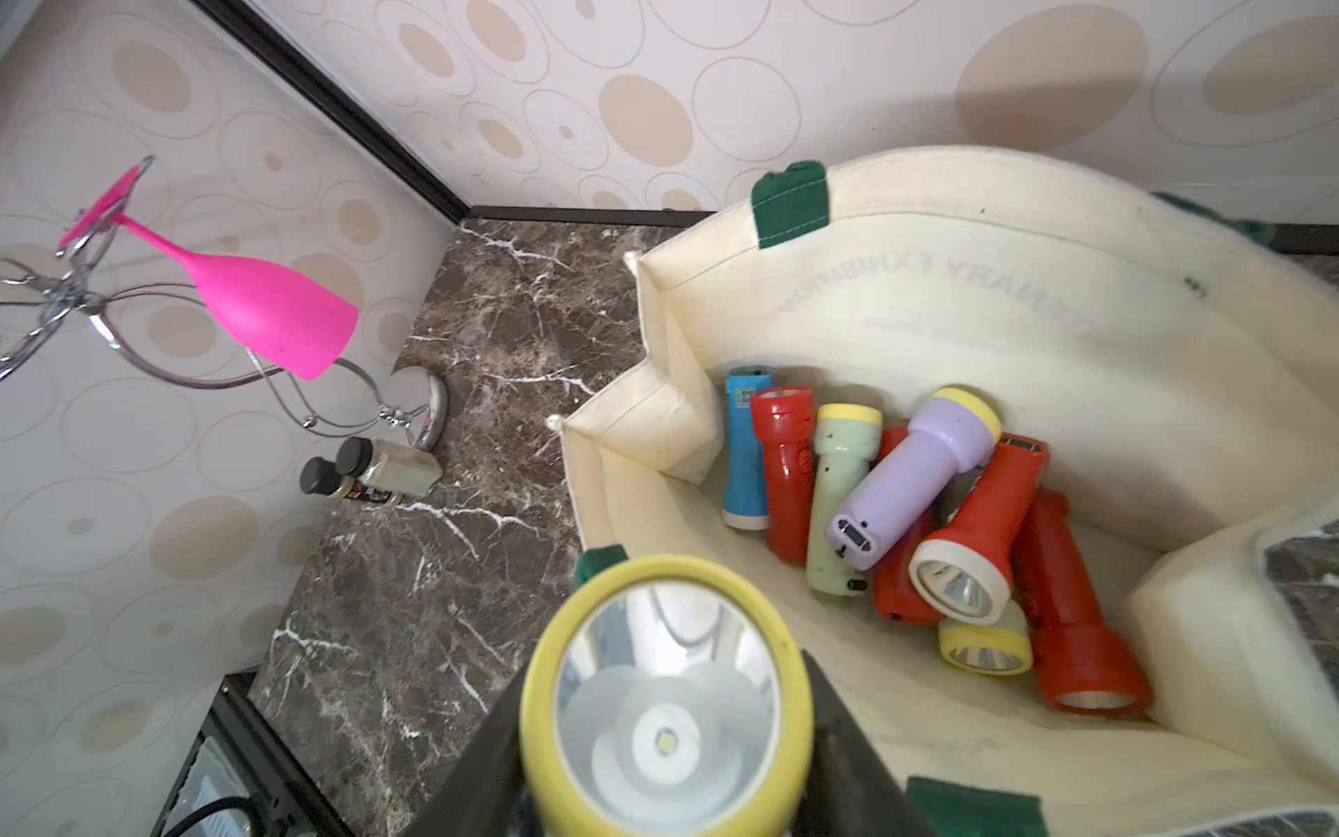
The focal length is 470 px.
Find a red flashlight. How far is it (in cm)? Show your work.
Position in the image: (783, 408)
Endpoints: (780, 388), (802, 565)
Apparent size = sqrt((802 - 780)^2 + (565 - 388)^2) = 178 px
True size ≈ 12.6 cm
Distance from the camera = focal length * true size / apparent size = 470 * 12.6 / 178 = 33.3 cm
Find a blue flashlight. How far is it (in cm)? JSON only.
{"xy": [750, 379], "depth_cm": 36.3}
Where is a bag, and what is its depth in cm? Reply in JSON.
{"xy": [987, 268], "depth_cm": 23.1}
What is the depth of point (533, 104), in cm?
51.7
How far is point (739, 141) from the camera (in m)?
0.461
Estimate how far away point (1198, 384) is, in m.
0.190
